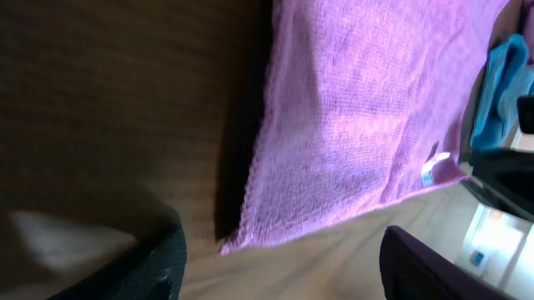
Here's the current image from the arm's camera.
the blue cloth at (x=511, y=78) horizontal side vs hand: right
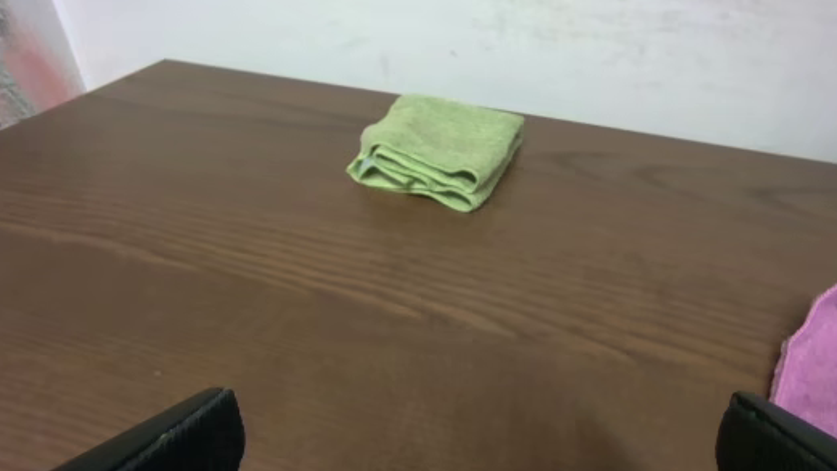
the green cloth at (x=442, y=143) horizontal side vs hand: left
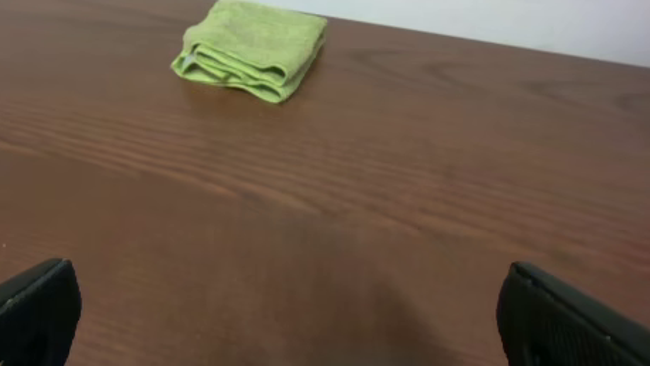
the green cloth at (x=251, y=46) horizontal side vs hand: left
